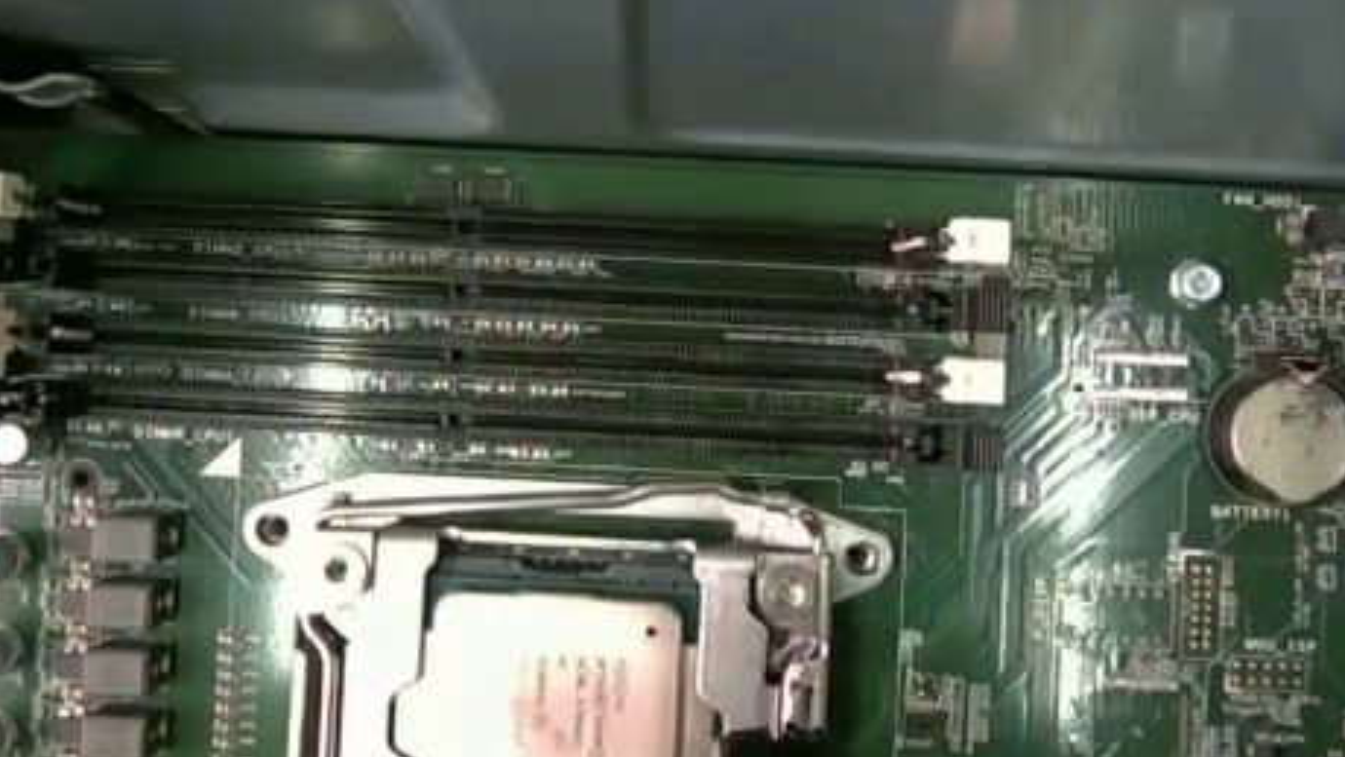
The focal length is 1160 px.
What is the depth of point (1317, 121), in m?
0.150
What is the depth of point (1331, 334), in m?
0.186
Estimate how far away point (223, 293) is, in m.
0.185
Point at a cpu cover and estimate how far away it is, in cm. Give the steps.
Pixel: (548, 539)
Edges: (293, 701), (822, 710)
Size in pixels = sqrt((822 - 293)**2 + (710 - 701)**2) = 529 px
Real size ~ 8.2 cm
Distance = focal length * real size / size in pixels = 1160 * 8.2 / 529 = 18.0 cm
